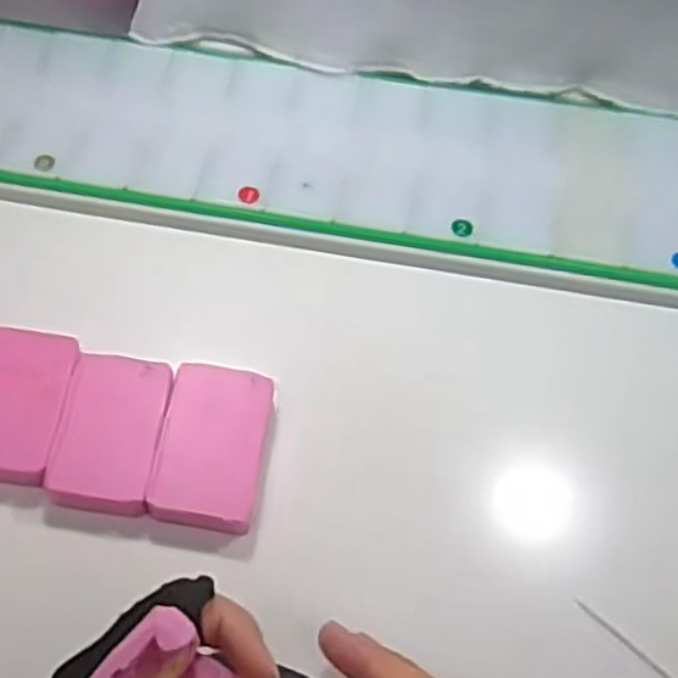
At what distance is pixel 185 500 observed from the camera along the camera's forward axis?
0.373 m

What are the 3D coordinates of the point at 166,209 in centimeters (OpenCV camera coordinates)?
(-9.5, -7.0, 46.9)

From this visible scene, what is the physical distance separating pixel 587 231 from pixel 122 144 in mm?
257

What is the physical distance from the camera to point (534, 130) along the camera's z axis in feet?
1.696

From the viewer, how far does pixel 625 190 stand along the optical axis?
50.1 centimetres

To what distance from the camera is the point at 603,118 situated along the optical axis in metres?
0.529

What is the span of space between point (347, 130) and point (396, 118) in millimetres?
30

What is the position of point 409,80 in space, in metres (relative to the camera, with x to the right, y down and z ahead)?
(0.040, -0.154, 0.533)

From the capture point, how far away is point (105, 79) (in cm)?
50.8

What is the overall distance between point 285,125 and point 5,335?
20.2 cm

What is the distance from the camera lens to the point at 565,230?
18.94 inches

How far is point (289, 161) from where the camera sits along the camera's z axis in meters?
0.491

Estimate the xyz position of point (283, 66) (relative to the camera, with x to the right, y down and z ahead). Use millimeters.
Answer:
(-36, -164, 529)

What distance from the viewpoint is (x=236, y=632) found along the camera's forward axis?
278mm

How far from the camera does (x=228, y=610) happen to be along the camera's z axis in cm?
28.2

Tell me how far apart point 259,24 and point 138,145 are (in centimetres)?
10.7
